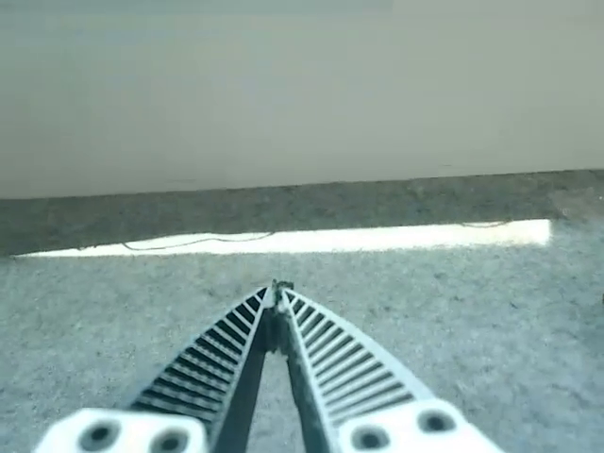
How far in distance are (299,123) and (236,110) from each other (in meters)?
0.072

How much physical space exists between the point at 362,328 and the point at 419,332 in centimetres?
4.3

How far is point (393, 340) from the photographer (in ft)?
1.059

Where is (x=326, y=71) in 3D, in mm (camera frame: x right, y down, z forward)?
(25, -164, 450)

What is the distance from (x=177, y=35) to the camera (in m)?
0.431

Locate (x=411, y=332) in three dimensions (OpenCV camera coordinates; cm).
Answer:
(8.4, 8.2, 32.7)

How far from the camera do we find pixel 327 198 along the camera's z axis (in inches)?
19.54

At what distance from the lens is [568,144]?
1.631ft

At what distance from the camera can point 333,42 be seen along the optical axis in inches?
17.05

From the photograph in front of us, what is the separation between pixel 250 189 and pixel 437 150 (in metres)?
0.229

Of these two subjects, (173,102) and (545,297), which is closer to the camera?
(545,297)

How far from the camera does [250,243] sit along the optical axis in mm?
433

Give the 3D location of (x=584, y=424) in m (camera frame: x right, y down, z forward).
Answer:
(0.174, 0.122, 0.261)

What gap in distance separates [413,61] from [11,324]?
451 mm

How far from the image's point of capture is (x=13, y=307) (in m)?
0.380

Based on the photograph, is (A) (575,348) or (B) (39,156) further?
(B) (39,156)

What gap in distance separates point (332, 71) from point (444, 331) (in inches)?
11.20

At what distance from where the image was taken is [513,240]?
413mm

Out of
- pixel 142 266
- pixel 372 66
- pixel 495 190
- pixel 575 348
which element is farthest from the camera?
pixel 495 190

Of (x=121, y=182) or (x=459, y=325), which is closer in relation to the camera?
(x=459, y=325)

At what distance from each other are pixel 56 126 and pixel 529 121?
53.9 cm

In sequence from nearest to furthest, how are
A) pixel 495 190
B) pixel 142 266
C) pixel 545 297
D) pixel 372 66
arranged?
pixel 545 297, pixel 142 266, pixel 372 66, pixel 495 190

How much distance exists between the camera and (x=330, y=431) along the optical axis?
0.077 metres
